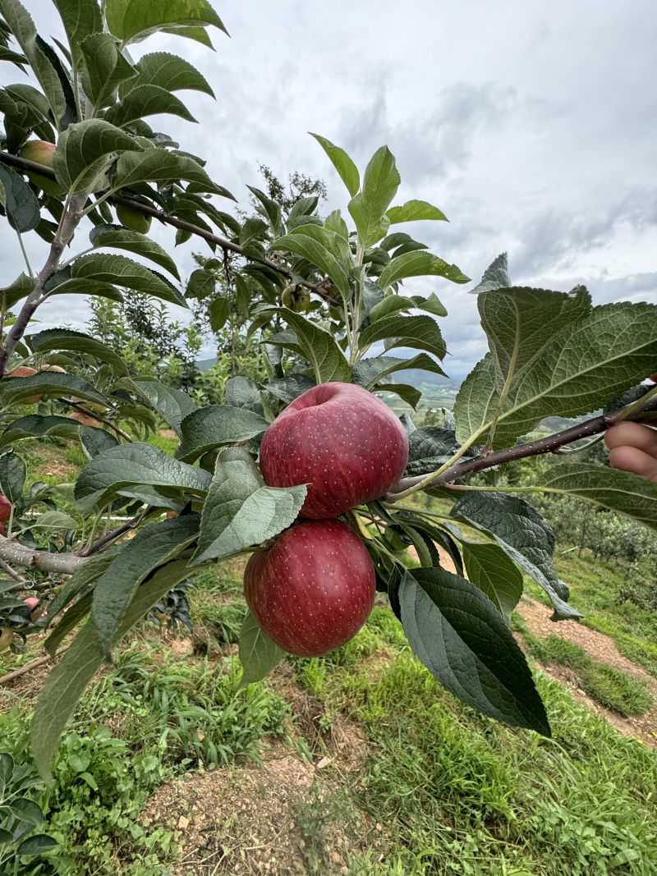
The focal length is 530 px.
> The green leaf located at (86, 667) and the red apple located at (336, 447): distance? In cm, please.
A string stretched from the green leaf located at (86, 667) to the red apple located at (336, 447) would measure 15.5cm.
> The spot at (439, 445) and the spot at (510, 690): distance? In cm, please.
A string stretched from the spot at (439, 445) to the spot at (510, 690) would measure 14.6cm.
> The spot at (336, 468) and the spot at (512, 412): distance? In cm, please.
A string stretched from the spot at (336, 468) to the spot at (512, 412) would measure 10.0cm.
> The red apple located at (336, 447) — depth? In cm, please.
The red apple located at (336, 447) lies at roughly 28.0cm from the camera.
